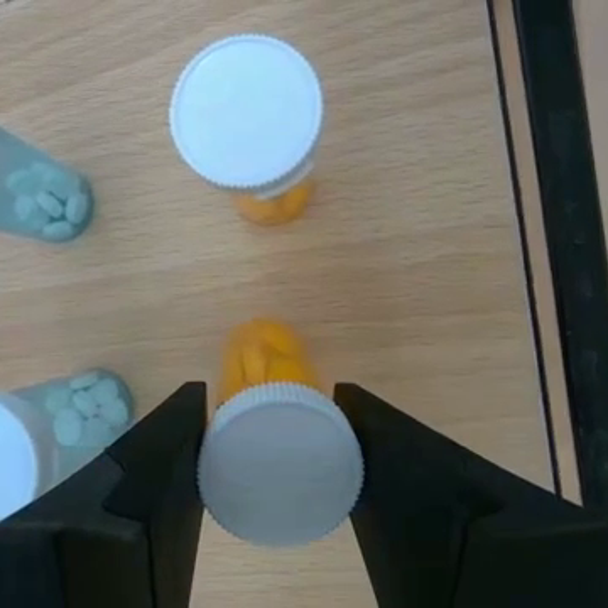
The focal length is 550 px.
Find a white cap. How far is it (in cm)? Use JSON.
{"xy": [281, 473], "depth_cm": 7.8}
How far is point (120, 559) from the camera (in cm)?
4.7
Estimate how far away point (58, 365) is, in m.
0.156
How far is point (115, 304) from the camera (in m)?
0.154
